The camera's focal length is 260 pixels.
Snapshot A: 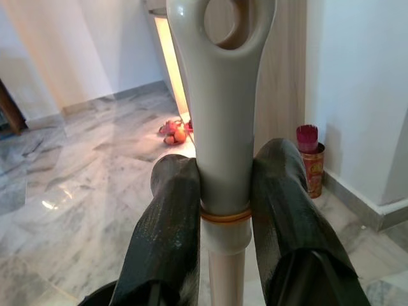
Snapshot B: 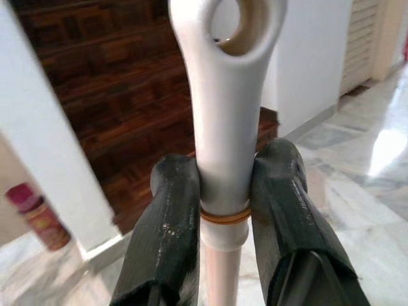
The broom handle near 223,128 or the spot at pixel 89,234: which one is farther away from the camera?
The spot at pixel 89,234.
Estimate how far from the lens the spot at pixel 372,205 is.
Roughly 105 cm.
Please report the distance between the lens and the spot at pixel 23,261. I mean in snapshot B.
Roughly 108 cm.
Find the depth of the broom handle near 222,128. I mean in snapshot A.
Roughly 8 cm.
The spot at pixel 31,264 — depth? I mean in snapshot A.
Roughly 110 cm.
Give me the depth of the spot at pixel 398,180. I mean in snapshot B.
Roughly 115 cm.
